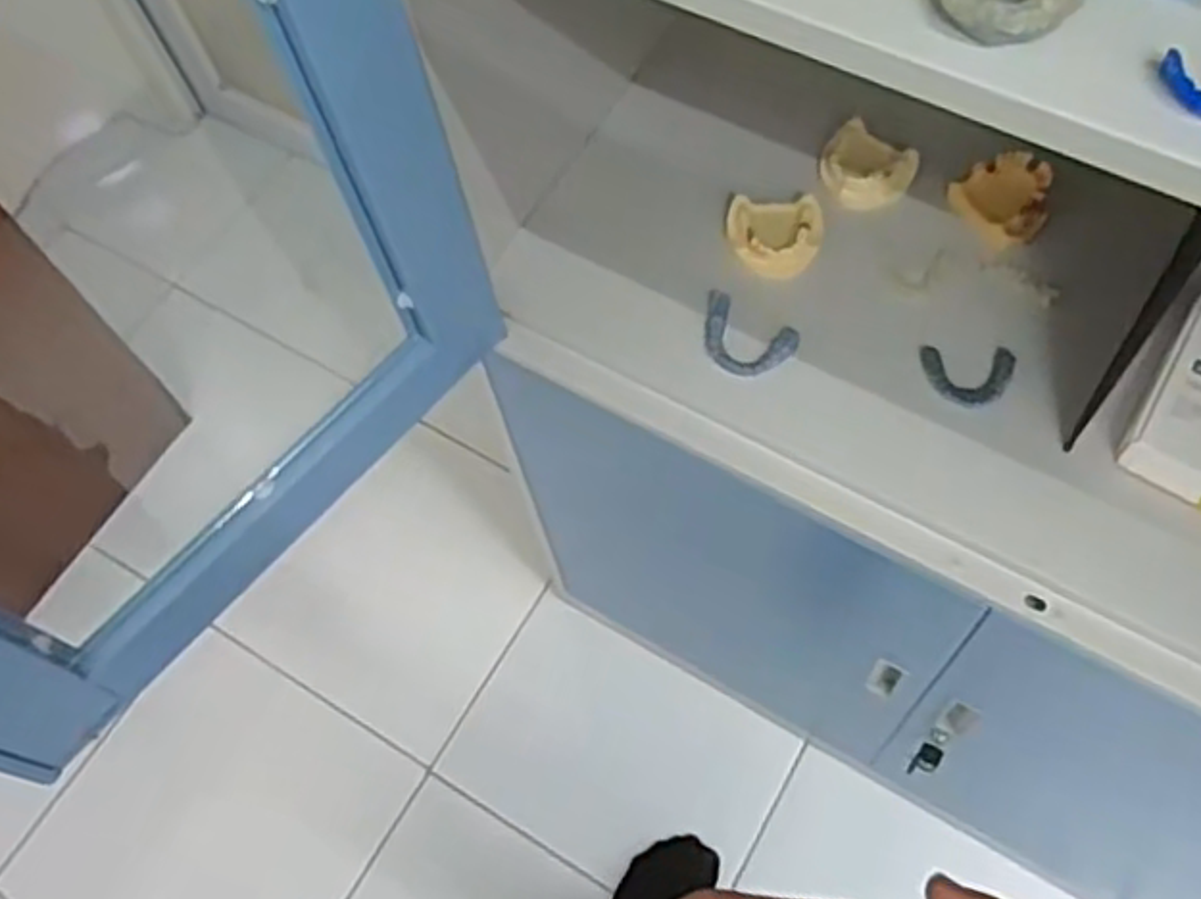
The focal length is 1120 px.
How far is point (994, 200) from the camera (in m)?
0.851
